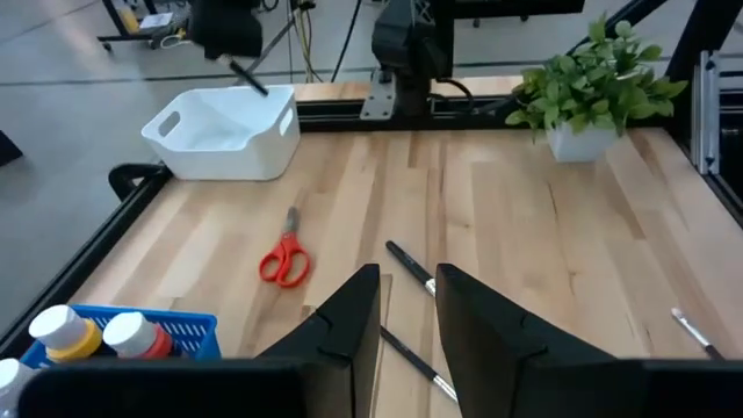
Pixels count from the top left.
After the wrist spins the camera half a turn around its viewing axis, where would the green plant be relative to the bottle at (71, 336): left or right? Left
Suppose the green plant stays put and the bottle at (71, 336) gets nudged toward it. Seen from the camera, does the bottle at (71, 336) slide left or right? Right
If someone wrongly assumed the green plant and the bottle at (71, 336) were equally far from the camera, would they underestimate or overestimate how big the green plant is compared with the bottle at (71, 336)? Underestimate
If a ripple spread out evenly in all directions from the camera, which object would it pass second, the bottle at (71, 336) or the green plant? The green plant
